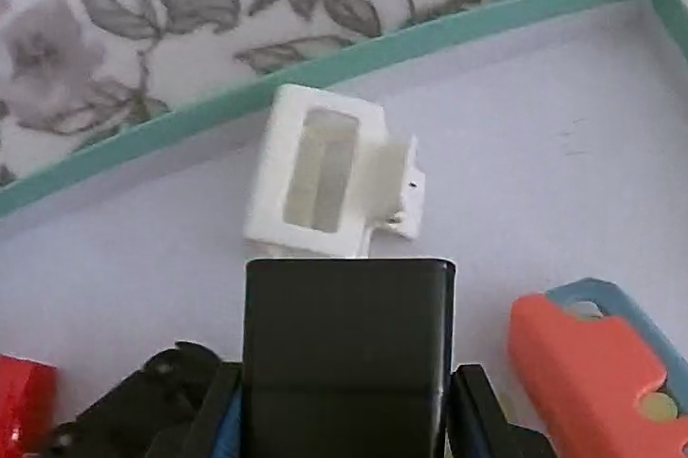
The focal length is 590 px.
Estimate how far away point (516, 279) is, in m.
0.177
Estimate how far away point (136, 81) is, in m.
0.229
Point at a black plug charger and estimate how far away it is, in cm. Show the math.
Location: (346, 342)
Edges: (242, 385), (445, 393)
Size in the image = √((445 - 242)² + (393 - 385)²) = 203 px
Physical size ≈ 3.8 cm
Distance = focal length × physical size / size in the image = 590 × 3.8 / 203 = 11.0 cm
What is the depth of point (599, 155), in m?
0.184
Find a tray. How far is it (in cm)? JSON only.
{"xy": [558, 116], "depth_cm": 19.0}
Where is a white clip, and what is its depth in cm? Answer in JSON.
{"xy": [336, 179], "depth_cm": 17.2}
